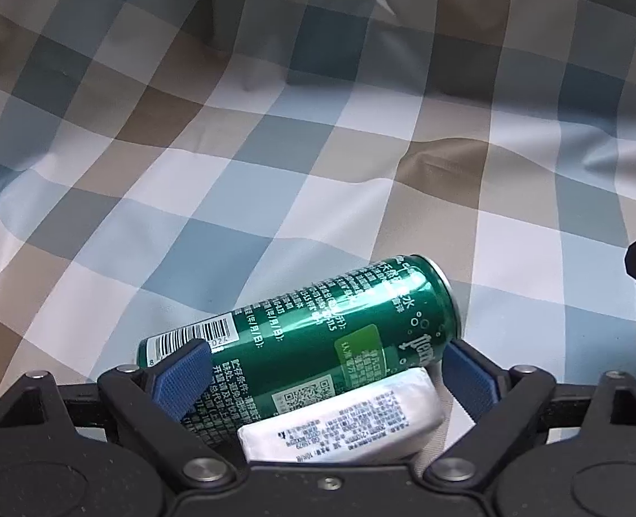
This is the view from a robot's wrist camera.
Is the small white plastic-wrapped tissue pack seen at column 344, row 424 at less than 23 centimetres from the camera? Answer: Yep
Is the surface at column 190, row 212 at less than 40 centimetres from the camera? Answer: Yep
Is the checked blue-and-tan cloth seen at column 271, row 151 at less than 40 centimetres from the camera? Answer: Yep
